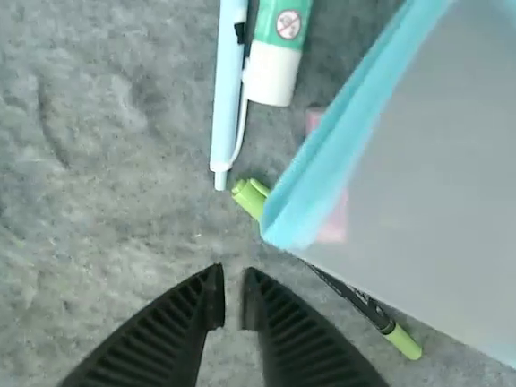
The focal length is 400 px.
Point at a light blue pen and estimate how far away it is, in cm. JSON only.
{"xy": [229, 103], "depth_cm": 16.7}
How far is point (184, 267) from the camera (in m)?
0.206
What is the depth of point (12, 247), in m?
0.203
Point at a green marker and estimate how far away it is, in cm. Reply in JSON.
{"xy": [250, 193], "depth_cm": 18.0}
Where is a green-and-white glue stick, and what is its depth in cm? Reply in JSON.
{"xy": [281, 24], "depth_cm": 14.5}
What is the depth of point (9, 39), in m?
0.163
